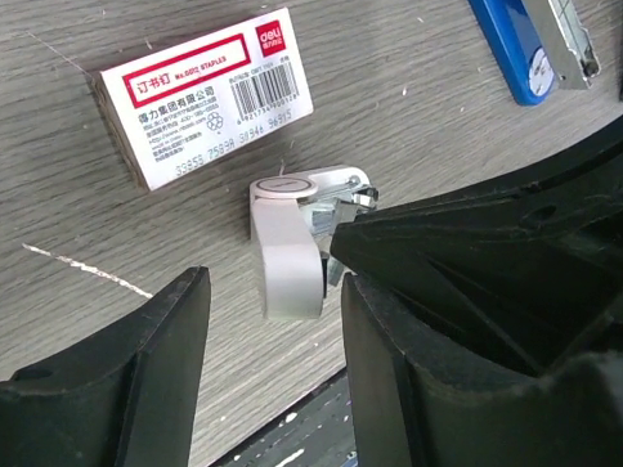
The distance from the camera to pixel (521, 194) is 6 in.
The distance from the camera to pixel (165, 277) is 7 in.
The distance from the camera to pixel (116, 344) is 3 in.
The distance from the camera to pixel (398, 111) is 9 in.
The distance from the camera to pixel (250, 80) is 6 in.
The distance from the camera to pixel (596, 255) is 4 in.
